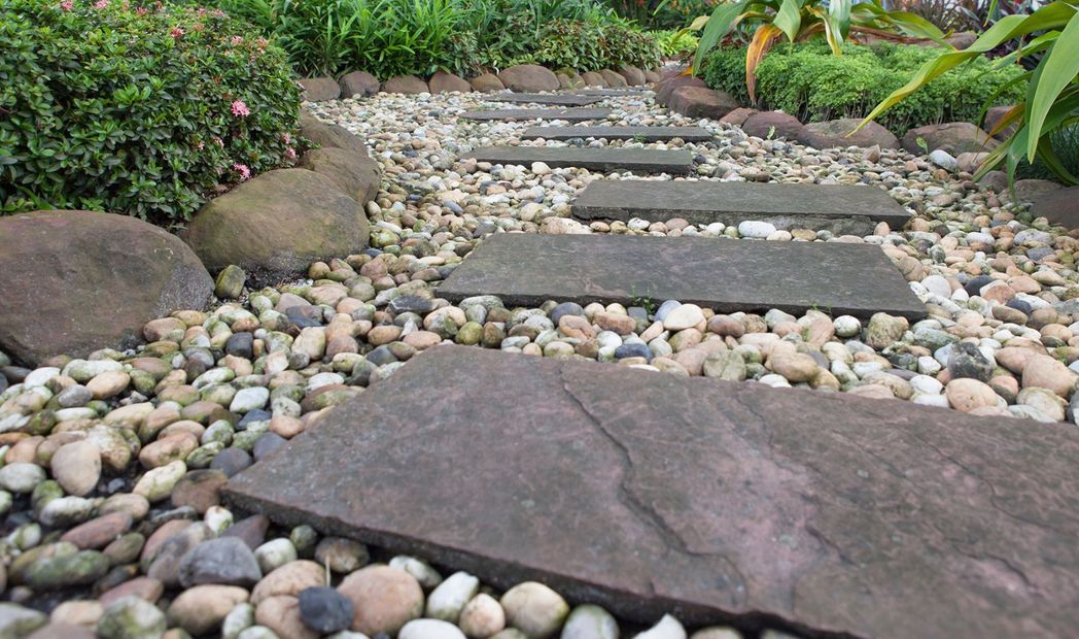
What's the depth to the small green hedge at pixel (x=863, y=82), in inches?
84.4 in.
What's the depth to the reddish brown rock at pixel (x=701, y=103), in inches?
101.9 in.
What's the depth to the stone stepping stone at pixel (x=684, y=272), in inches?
53.3 in.
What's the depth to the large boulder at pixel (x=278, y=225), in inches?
55.5 in.
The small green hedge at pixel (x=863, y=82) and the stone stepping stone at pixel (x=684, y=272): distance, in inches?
41.5 in.
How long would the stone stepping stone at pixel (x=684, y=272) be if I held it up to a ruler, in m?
0.625 m.
